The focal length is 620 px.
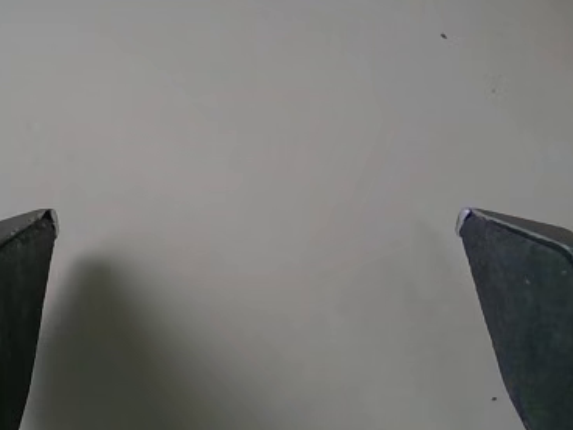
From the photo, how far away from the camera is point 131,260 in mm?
113

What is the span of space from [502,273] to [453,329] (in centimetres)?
2.1

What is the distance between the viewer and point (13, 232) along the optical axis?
0.262ft

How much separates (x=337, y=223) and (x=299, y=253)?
0.010 meters

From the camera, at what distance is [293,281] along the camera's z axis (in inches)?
4.50

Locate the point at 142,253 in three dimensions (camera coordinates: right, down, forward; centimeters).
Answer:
(-2.7, 0.7, 11.4)

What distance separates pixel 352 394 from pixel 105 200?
0.194 ft

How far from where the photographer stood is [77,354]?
101mm

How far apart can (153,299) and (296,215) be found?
0.033 meters

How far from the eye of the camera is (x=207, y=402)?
10.0cm

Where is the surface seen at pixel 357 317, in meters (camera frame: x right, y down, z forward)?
(0.012, 0.018, 0.112)

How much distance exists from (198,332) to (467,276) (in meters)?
0.051

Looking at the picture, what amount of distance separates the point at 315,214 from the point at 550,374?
0.054 m

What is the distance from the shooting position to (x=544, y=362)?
0.273 feet

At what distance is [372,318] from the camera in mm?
112

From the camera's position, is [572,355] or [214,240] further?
[214,240]

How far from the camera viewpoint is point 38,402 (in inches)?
3.74

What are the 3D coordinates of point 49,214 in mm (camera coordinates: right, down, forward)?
(-38, 0, 95)

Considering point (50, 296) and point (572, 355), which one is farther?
point (50, 296)

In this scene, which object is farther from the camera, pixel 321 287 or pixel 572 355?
pixel 321 287

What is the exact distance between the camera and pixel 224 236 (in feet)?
0.388
